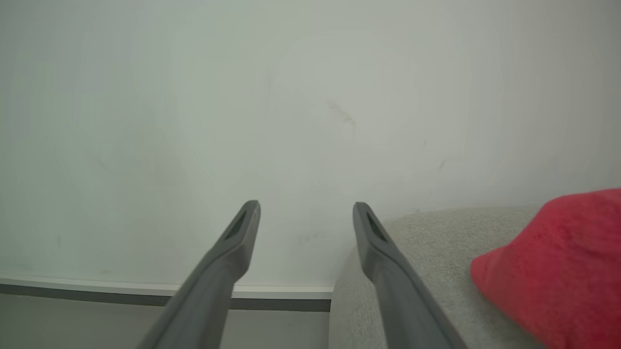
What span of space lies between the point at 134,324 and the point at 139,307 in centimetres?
5.0

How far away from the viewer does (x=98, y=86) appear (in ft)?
1.16

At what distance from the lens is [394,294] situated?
6.6 cm

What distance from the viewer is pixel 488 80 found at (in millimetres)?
321

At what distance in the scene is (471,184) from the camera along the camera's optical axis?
390mm

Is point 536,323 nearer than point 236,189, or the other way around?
point 536,323

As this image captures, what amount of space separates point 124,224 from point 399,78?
56.5 cm

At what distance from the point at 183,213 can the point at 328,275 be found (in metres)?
0.32

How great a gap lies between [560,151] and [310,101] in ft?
1.31

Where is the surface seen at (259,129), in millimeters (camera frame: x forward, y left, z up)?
(370, 79, 97)

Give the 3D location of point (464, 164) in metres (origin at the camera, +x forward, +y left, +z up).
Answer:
(0.376, -0.246, 0.043)

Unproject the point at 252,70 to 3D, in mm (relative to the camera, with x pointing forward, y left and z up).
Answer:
(334, 83, 172)

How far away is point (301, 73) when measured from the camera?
0.33 meters

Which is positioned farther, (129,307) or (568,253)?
(129,307)

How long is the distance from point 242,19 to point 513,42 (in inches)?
14.13

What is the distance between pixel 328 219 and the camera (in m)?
0.44

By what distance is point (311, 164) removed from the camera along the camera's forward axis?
0.39 m

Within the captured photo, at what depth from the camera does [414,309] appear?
6.0 centimetres

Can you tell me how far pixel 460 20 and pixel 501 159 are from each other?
215 mm

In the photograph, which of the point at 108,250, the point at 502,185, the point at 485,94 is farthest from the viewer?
the point at 108,250

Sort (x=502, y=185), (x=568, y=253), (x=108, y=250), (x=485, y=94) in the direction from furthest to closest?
(x=108, y=250) → (x=502, y=185) → (x=485, y=94) → (x=568, y=253)

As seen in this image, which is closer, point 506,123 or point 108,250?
point 506,123

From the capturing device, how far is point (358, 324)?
20.0cm
